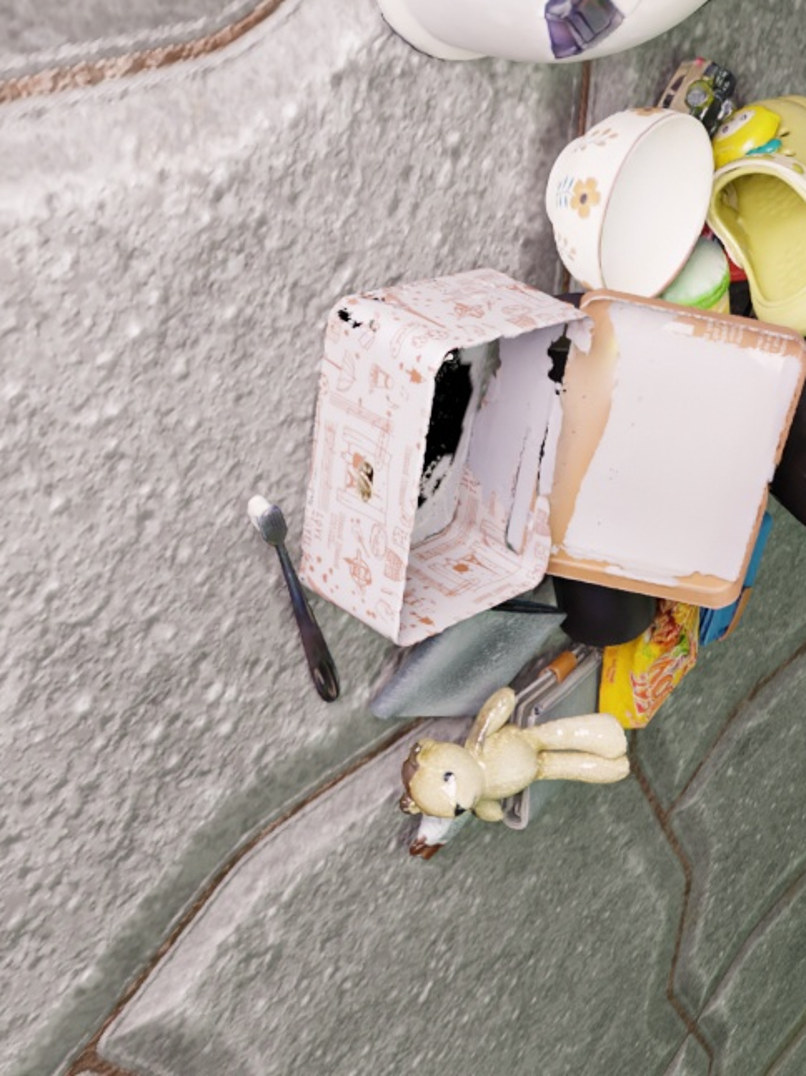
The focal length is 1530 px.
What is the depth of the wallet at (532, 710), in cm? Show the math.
Endpoints: (583, 645), (505, 825)
Physical size ≈ 14.3 cm
Size in pixels = sqrt((583 - 505)^2 + (825 - 645)^2) = 196 px
Depth = focal length * physical size / size in pixels = 1530 * 14.3 / 196 = 111.6 cm
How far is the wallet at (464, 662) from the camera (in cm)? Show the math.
Endpoints: (369, 710), (562, 621)
Physical size ≈ 13.5 cm
Size in pixels = sqrt((562 - 369)^2 + (710 - 621)^2) = 213 px
Depth = focal length * physical size / size in pixels = 1530 * 13.5 / 213 = 97.0 cm
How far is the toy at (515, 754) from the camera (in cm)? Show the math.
Endpoints: (402, 806), (624, 729)
Physical size ≈ 15.6 cm
Size in pixels = sqrt((624 - 402)^2 + (806 - 729)^2) = 235 px
Depth = focal length * physical size / size in pixels = 1530 * 15.6 / 235 = 101.6 cm
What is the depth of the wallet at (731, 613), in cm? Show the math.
Endpoints: (771, 531), (698, 644)
Physical size ≈ 11.1 cm
Size in pixels = sqrt((771 - 698)^2 + (644 - 531)^2) = 135 px
Depth = focal length * physical size / size in pixels = 1530 * 11.1 / 135 = 125.8 cm
